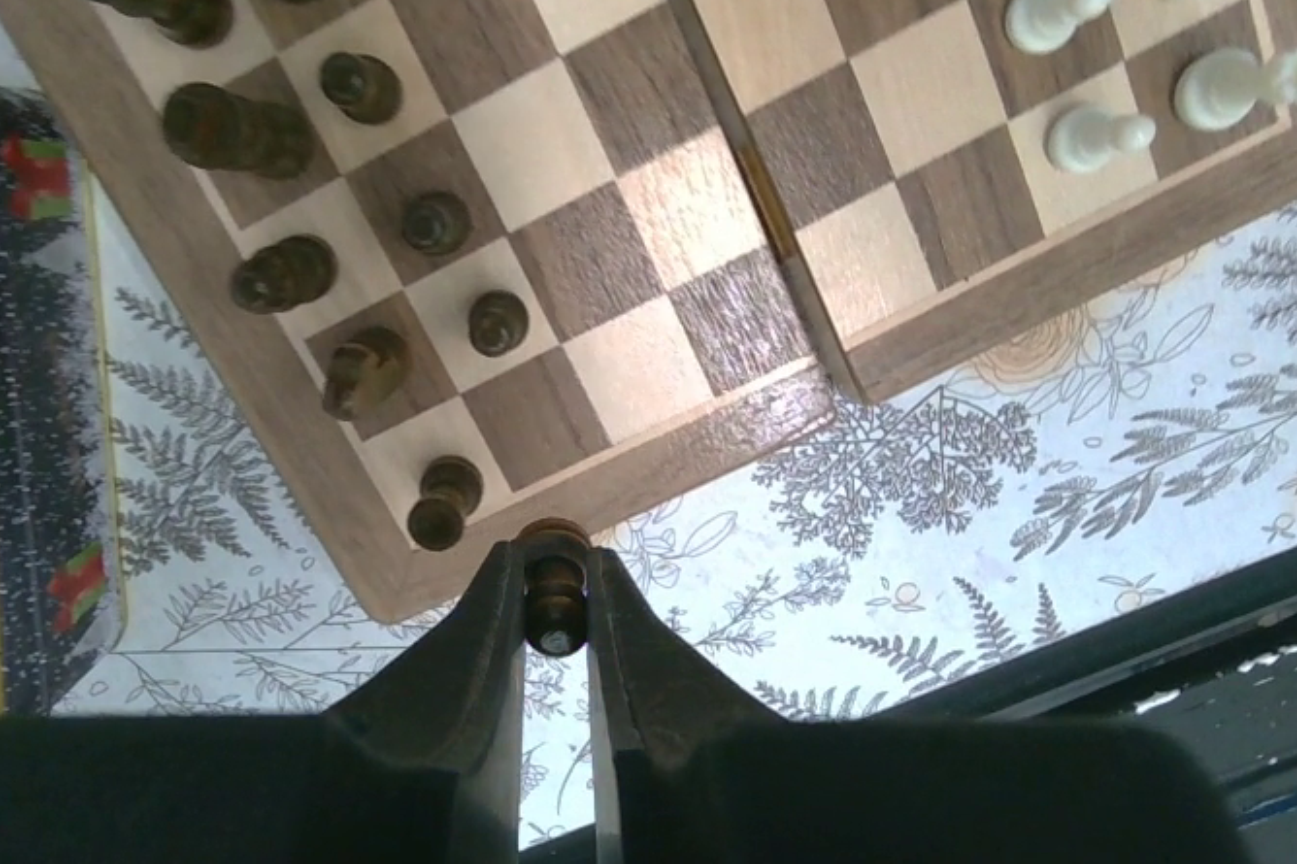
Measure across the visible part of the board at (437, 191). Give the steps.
Actual span ≈ 14.2 cm
Edges: (181, 308), (697, 74)
Span in pixels = √((697 − 181)² + (308 − 74)²) = 567 px
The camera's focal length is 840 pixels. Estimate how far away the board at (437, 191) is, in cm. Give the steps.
Distance = focal length × actual span / span in pixels = 840 × 14.2 / 567 = 21.0 cm
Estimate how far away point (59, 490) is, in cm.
21.6
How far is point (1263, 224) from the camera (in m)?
0.23
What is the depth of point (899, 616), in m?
0.27
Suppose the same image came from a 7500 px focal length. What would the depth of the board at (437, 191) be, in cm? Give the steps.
Distance = focal length × actual span / span in pixels = 7500 × 14.2 / 567 = 187.8 cm
